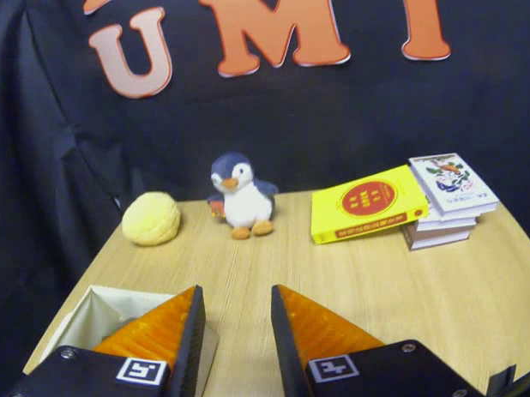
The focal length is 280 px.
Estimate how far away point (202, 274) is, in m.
0.60
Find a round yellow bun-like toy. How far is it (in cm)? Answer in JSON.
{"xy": [151, 217], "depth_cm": 69.2}
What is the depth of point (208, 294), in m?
0.55
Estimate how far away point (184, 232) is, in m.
0.75
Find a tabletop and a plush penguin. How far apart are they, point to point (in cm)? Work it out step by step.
Tabletop: pixel (363, 293), depth ≈ 44.3 cm
Plush penguin: pixel (241, 195), depth ≈ 66.7 cm
Offset in the image plane ≈ 30.0 cm
Depth offset = 66.7 - 44.3 = 22.4 cm
Total distance = √(offset in the image plane² + depth offset²) = √(30.0² + 22.4²) = 37.4 cm
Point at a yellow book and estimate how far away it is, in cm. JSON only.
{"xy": [368, 204], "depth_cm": 57.1}
